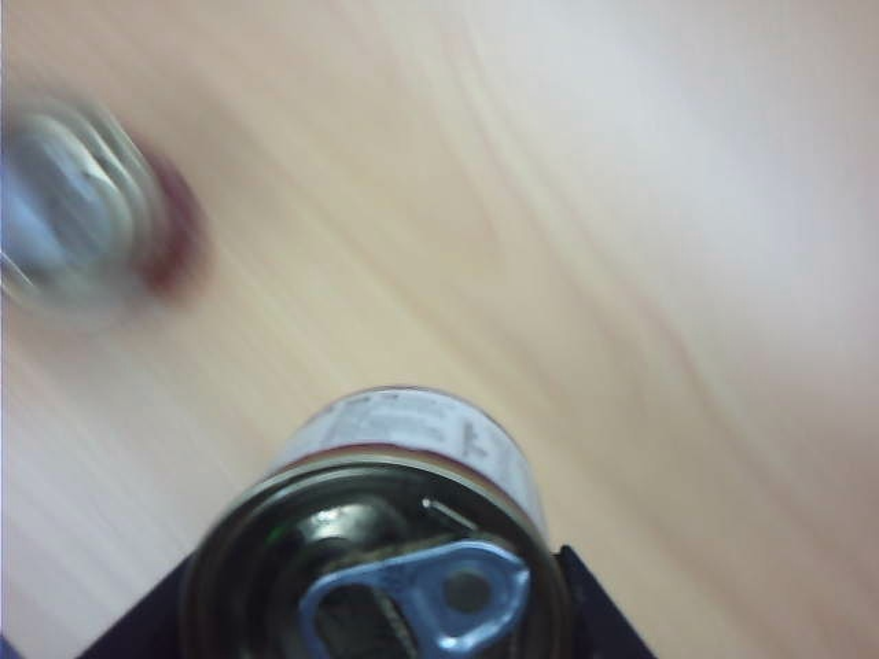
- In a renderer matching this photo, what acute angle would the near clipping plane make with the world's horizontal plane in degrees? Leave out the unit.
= 1
